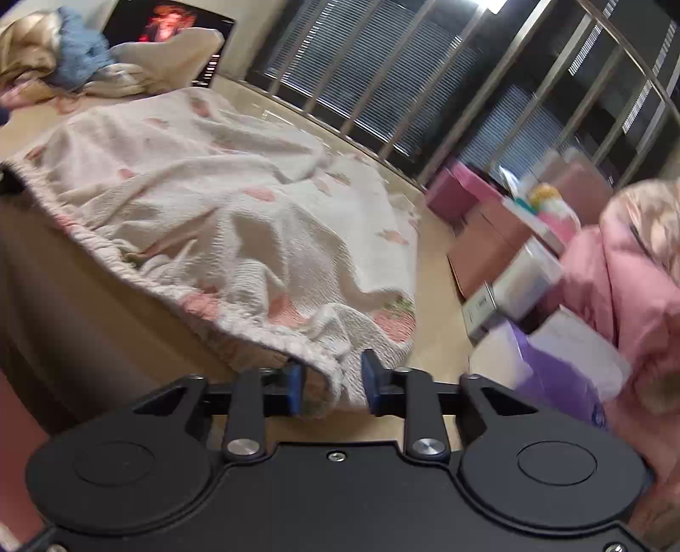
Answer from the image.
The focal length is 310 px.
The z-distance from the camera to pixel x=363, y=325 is 16 cm.
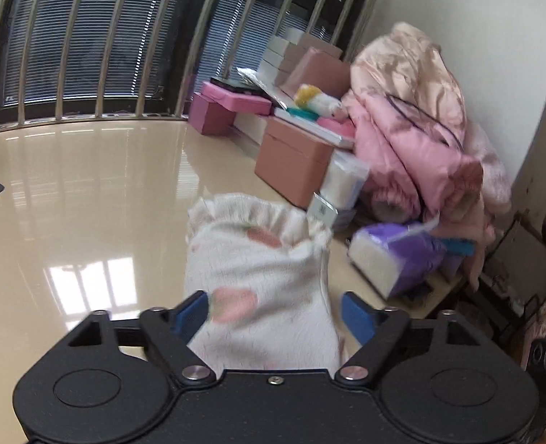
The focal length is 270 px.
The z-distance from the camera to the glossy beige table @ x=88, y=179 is 37 cm.
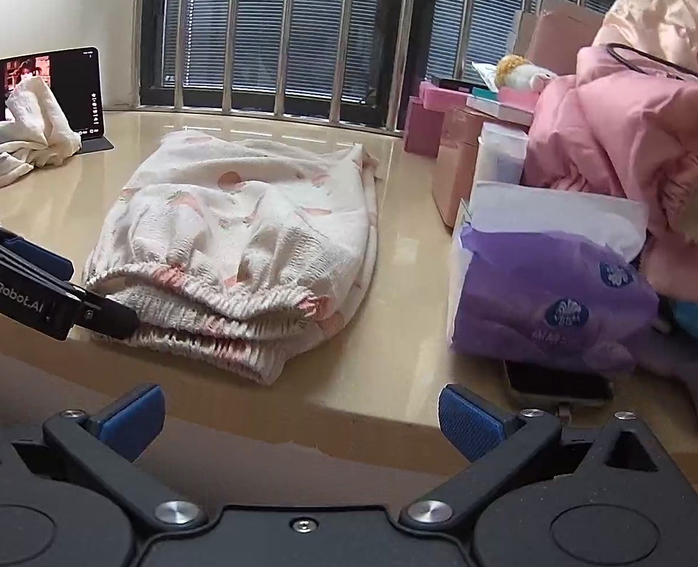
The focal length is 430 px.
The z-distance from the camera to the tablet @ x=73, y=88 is 61 cm.
